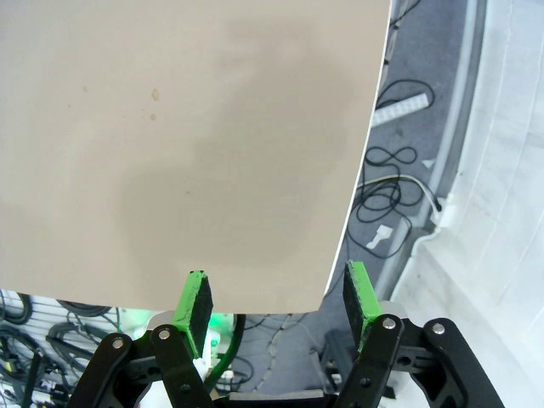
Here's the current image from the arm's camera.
Which is nearest the camera out of the surface at (528, 325) and the surface at (447, 138)? -> the surface at (528, 325)
Which is nearest the camera out of the floor at (403, 131) and the surface at (497, 239)? -> the surface at (497, 239)
Which is nearest the camera out of the surface at (431, 100) and the surface at (83, 298)? -> the surface at (83, 298)
Give the depth of the surface at (501, 302) relative to the camera. -> 97.2 centimetres
how far the surface at (528, 325) from the floor at (403, 131) -> 101.5 centimetres
Find the distance between the surface at (502, 173) and the camera. -> 103.7 centimetres
Let me check the distance from the surface at (447, 138) to the surface at (83, 298). -> 155.4 centimetres
Using depth, how far is the surface at (497, 239) from the surface at (502, 173)? -> 27.7 centimetres
